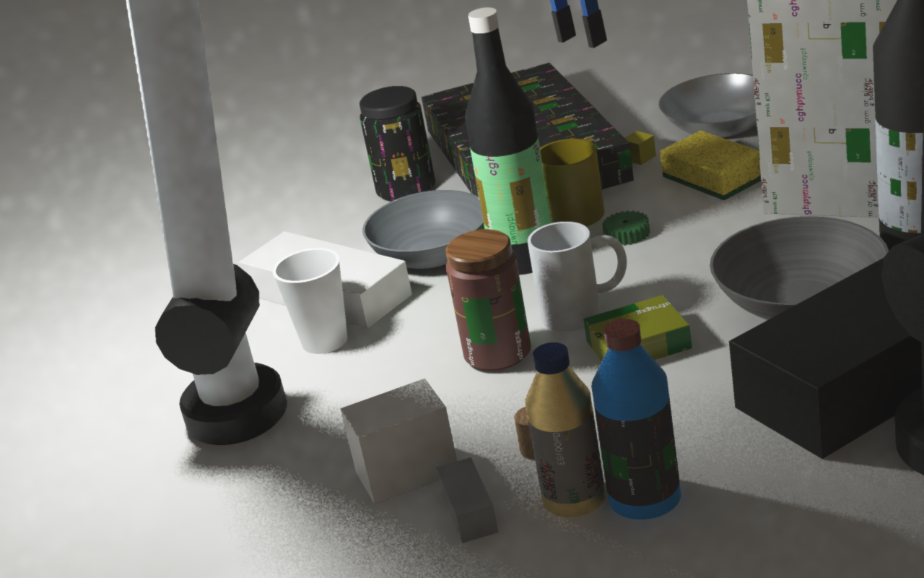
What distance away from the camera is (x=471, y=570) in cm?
132.4

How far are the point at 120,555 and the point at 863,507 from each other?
0.669 m

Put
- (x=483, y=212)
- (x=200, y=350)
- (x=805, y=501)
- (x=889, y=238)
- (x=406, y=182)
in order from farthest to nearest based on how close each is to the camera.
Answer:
(x=406, y=182) > (x=483, y=212) > (x=889, y=238) > (x=200, y=350) > (x=805, y=501)

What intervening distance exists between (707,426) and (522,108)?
42.5 cm

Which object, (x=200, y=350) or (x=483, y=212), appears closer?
(x=200, y=350)

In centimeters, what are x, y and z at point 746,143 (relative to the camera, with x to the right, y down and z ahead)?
(35.8, -18.3, 194.4)

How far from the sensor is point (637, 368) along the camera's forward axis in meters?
1.283

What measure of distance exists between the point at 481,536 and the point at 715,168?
64.7 centimetres

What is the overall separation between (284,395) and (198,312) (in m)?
0.155

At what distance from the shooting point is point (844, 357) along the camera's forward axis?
4.495ft

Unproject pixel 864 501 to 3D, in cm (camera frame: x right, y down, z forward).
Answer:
(34.3, 18.1, 131.6)

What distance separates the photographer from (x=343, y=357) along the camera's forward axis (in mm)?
1659

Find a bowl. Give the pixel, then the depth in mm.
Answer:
(422,226), 1867 mm

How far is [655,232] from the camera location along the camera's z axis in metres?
1.784

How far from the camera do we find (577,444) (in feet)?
4.351

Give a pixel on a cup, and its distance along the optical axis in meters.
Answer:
[314,298], 1.631 meters

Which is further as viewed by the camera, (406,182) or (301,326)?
(406,182)

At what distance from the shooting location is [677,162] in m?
1.864

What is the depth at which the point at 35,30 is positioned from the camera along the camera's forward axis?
2830 millimetres
